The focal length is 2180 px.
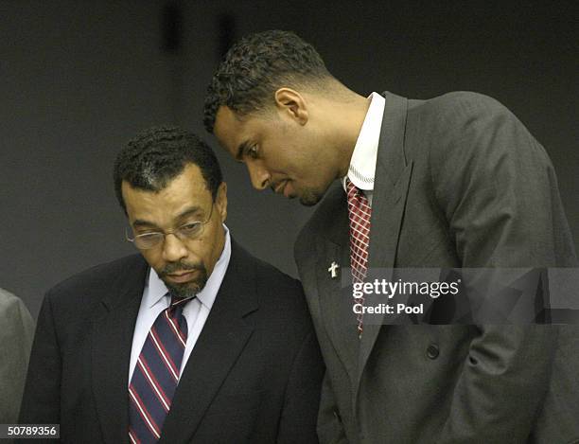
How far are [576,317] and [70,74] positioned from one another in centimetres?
447

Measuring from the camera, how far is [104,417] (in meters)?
4.99

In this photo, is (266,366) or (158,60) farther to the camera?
(158,60)

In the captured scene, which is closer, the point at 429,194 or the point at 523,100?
the point at 429,194

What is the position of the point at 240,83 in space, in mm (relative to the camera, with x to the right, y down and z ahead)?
(-106, -301, 4754)

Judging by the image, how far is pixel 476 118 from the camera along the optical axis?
14.1 ft

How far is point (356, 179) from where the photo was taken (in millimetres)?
4727

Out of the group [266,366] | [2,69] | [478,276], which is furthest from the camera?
[2,69]

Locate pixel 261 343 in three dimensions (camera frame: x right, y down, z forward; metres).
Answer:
(-0.07, 0.28, 5.11)

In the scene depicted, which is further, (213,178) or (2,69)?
(2,69)

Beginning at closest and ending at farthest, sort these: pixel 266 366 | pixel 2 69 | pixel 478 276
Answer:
pixel 478 276 < pixel 266 366 < pixel 2 69

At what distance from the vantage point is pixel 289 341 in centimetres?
511

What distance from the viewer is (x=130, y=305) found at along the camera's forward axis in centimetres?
528

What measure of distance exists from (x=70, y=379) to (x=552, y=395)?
1.35 metres

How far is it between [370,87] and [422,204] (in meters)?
4.30

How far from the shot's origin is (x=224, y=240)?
5.42m

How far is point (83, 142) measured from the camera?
28.5ft

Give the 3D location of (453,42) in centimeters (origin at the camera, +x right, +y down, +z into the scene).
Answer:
(65, -71, 856)

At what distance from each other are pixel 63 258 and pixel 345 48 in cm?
141

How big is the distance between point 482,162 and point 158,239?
1150 mm

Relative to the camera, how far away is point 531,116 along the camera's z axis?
28.3 feet

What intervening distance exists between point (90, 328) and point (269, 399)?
1.69 ft

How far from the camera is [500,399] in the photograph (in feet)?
13.6
